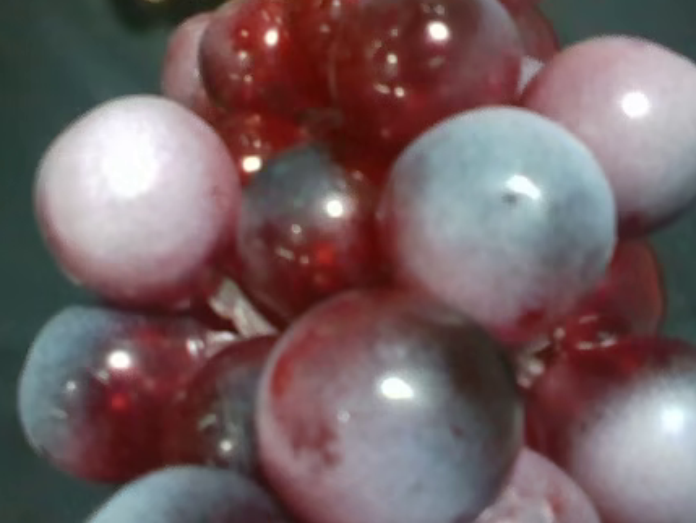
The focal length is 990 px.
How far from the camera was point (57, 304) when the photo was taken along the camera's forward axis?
37.5 centimetres

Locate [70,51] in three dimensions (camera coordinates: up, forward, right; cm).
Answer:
(8.1, 37.4, -10.6)

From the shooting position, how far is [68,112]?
37.5 cm

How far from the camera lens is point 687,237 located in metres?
0.397

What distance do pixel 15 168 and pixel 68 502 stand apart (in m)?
0.129

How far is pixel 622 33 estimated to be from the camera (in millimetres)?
393

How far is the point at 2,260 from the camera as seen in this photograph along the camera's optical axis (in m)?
0.372

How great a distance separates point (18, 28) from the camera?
0.372 m

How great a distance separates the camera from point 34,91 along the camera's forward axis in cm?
37.3

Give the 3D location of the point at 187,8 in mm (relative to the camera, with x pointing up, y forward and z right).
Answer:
(98, 378, -62)

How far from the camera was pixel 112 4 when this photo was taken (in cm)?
37.5

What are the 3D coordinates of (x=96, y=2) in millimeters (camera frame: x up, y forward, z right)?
(100, 375, -97)

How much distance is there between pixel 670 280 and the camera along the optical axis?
396 mm
